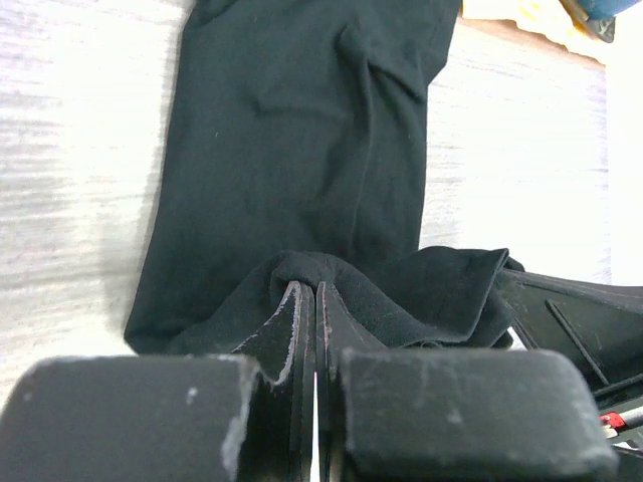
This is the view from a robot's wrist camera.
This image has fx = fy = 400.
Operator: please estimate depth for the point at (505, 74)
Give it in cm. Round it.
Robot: The camera is 43 cm from the point at (505, 74).
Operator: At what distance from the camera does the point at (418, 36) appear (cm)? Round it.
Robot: It's about 34 cm away.
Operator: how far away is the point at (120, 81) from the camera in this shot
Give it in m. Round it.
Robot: 0.21 m, roughly.
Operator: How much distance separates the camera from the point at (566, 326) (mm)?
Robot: About 211 mm.
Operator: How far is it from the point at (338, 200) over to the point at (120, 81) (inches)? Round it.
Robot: 6 in or so.
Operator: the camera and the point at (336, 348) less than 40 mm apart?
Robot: no
